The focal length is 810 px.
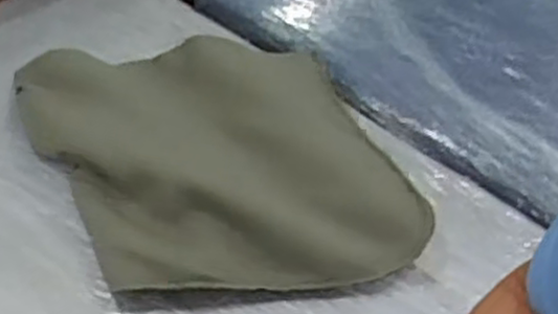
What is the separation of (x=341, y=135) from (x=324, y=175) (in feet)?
0.33

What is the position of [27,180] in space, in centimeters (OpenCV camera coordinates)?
(-31.5, 3.0, 101.4)

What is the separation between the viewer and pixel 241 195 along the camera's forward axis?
37.65 inches

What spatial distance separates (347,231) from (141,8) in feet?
1.81

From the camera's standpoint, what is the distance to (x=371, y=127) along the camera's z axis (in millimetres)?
1142

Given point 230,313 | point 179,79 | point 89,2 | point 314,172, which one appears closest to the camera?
point 230,313

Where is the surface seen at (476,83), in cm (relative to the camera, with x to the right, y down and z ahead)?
(30.3, -11.3, 123.2)

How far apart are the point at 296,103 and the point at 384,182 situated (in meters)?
0.19

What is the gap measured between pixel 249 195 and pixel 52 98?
11.78 inches

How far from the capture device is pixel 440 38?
1284 mm

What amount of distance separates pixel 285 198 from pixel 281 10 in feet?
1.60

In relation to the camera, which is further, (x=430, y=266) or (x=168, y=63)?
(x=168, y=63)

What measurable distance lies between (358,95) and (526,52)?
28.7cm

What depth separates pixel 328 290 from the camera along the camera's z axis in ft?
3.06

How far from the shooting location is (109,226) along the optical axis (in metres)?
0.92

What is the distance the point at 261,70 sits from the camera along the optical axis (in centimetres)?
117.3

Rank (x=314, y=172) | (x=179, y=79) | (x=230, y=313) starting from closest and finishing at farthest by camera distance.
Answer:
(x=230, y=313), (x=314, y=172), (x=179, y=79)

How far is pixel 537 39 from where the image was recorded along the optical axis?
128.9 centimetres

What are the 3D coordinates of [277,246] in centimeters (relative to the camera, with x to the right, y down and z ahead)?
(-0.1, 10.3, 92.5)

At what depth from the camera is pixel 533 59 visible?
49.49 inches

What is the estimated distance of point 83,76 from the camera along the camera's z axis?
1.07 metres

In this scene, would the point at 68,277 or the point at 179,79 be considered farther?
the point at 179,79

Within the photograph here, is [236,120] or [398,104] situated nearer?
[236,120]
